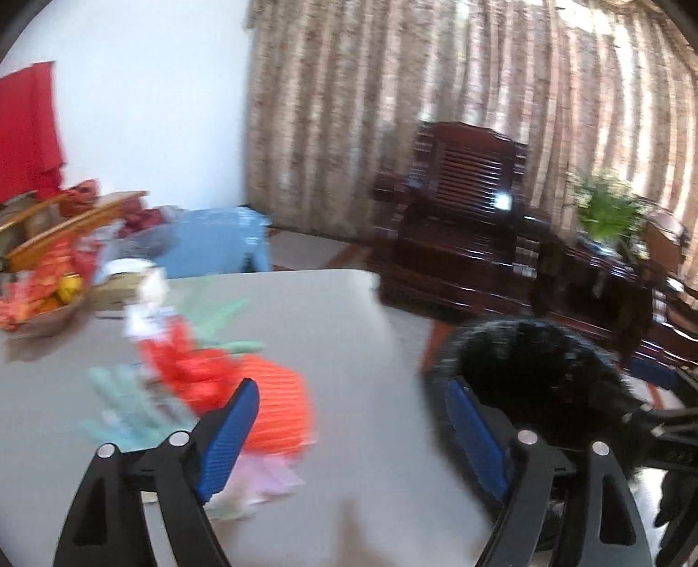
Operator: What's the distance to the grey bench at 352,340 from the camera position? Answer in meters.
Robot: 0.374 meters
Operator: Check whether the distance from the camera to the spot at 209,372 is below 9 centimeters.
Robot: no
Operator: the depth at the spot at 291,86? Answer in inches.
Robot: 71.1 inches
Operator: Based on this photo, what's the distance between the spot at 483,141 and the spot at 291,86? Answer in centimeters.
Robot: 147.7 centimeters
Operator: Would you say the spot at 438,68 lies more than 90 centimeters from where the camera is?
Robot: yes
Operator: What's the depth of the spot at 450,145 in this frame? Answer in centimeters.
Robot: 154.5 centimeters
